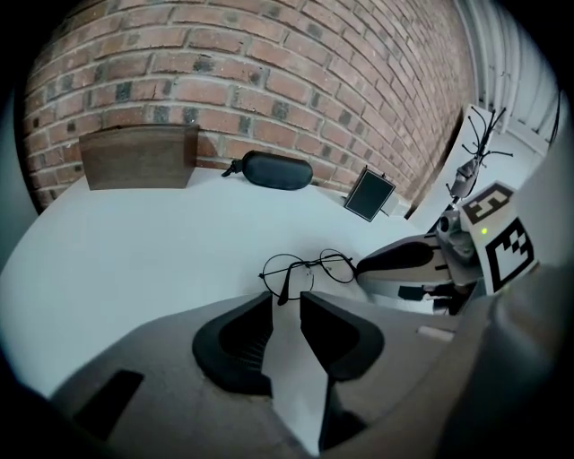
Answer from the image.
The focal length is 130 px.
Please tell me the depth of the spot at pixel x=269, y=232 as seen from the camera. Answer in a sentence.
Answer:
Its depth is about 18.5 cm.
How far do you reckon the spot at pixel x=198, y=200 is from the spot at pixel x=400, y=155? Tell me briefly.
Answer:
~83.6 cm
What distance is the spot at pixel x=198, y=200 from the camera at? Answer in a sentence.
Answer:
The depth is 18.6 cm.
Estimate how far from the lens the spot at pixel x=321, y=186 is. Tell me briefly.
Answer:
Approximately 47.1 cm.
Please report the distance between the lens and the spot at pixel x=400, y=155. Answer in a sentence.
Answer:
I'd estimate 51.4 cm.
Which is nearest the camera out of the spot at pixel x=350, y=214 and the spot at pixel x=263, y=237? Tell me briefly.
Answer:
Should be the spot at pixel x=263, y=237.
